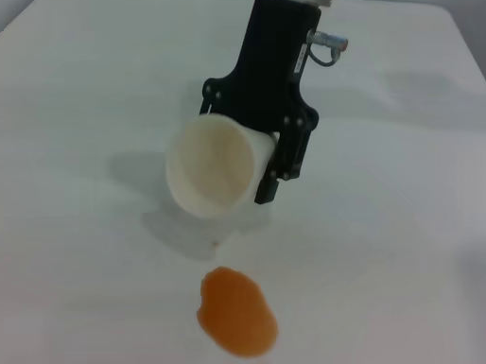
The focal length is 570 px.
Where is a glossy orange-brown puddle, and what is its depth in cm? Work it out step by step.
Location: (236, 317)
Endpoints: (203, 280), (271, 347)
Size in the image = √((271 − 203)² + (347 − 280)²) = 95 px
Actual size ≈ 6.6 cm
Depth = focal length × actual size / size in the image = 570 × 6.6 / 95 = 39.6 cm
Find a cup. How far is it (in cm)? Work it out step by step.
Location: (217, 158)
Endpoints: (193, 215), (234, 121)
Size in the image = √((234 − 193)² + (215 − 121)²) = 103 px
Actual size ≈ 7.5 cm
Depth = focal length × actual size / size in the image = 570 × 7.5 / 103 = 41.5 cm
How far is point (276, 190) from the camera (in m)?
0.447
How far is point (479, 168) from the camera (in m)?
0.528
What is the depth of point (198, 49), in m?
0.710
